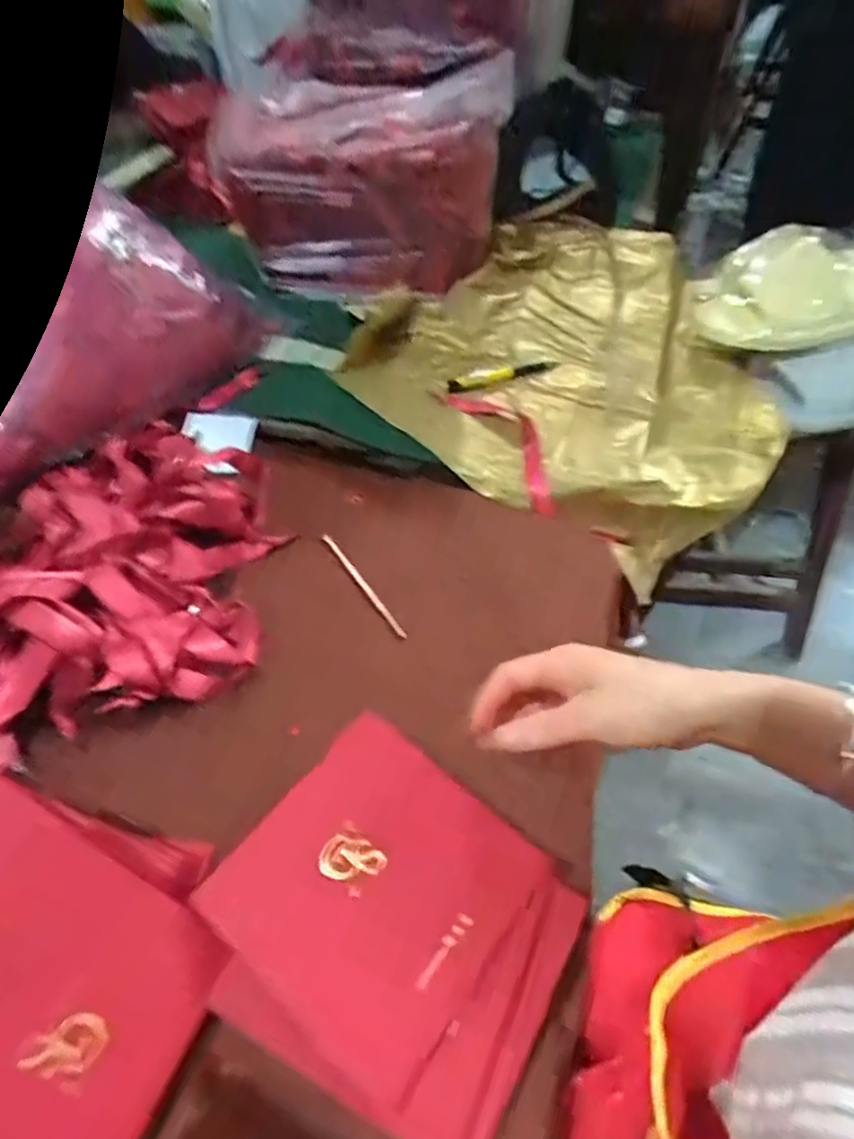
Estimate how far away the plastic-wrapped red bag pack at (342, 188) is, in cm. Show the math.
Edge pixels: (209, 163), (497, 163)
True size ≈ 31.1 cm
Apparent size = 497 - 209 = 288 px
Focal length ≈ 640 px
Distance from the camera = focal length · true size / apparent size = 640 · 31.1 / 288 = 69.1 cm
